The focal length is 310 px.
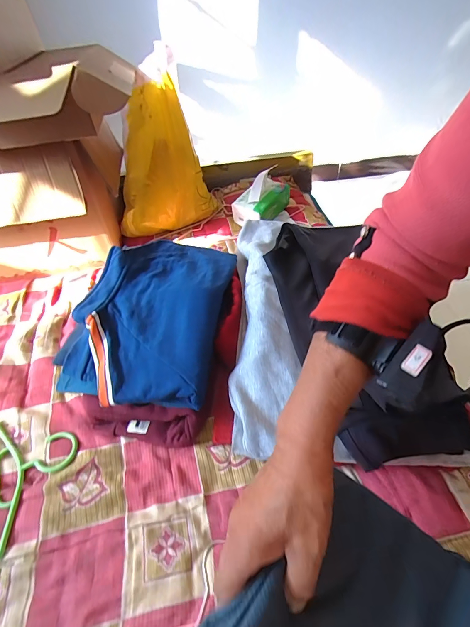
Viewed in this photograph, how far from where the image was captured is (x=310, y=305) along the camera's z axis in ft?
1.70

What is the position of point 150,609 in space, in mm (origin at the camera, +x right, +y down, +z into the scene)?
(-91, 321, 339)

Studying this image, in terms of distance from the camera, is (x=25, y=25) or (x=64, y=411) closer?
(x=64, y=411)

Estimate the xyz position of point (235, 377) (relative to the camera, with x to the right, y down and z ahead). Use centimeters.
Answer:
(0.1, 9.2, 44.7)

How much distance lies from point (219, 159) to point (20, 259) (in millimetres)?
1943

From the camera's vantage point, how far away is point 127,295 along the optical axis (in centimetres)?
51.2

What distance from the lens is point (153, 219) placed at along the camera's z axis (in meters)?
0.80

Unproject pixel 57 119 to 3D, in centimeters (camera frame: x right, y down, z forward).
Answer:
(-25.4, -27.8, 44.9)

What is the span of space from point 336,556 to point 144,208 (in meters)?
0.77

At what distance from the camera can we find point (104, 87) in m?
0.47

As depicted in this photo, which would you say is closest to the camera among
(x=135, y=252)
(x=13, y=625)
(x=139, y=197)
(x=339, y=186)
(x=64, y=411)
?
(x=13, y=625)

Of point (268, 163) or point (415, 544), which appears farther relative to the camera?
point (268, 163)

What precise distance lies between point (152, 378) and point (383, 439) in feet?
0.99

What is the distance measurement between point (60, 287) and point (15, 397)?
27.7cm

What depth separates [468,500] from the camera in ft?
1.25

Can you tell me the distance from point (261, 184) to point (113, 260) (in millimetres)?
457

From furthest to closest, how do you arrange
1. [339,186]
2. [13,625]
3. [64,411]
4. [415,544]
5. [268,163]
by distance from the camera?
[339,186] → [268,163] → [64,411] → [13,625] → [415,544]

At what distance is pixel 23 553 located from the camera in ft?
1.23

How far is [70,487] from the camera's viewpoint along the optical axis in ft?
1.39

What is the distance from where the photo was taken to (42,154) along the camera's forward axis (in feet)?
1.80

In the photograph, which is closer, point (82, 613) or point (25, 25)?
point (82, 613)

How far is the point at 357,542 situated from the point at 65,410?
0.44 metres

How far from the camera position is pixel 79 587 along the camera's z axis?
0.35 meters
